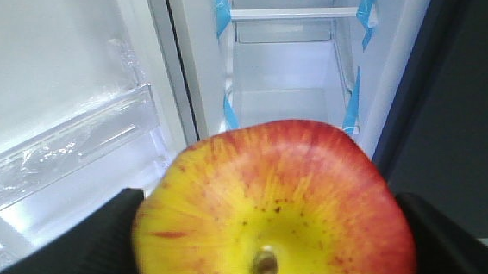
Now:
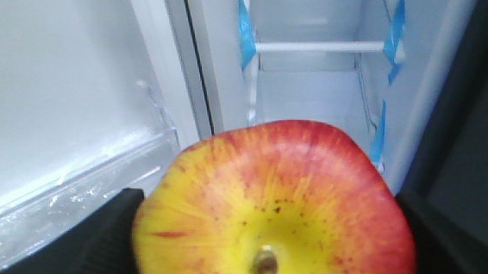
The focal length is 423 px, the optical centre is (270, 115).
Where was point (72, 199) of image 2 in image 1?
[46, 156]
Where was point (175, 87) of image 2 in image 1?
[148, 45]
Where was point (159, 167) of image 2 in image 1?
[134, 125]
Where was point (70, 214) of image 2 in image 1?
[44, 172]
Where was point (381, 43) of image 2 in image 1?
[355, 8]
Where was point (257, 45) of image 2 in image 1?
[232, 11]
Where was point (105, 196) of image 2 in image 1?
[80, 153]
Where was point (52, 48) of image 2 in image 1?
[20, 0]
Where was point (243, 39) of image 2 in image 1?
[217, 5]
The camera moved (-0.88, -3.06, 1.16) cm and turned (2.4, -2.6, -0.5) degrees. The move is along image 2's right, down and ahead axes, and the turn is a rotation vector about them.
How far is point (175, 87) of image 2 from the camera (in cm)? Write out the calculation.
Same point in image 1: (148, 45)
Lens distortion: small
With the camera's turn undone = (148, 45) rotated by (-2.4, 2.6, 0.5) degrees = (170, 63)
Disparity in y = 63 − 87 = -24 px
Pixels from centre = 63 − 115 = -52 px
Depth = (focal length × move down − pixels from centre × move ahead) / disparity = (423 × (-3.06) − (-52) × 1.16) / (-24) = (-1294.38 − (-60.32)) / (-24) = -1234.06 / (-24) = 51.4 cm
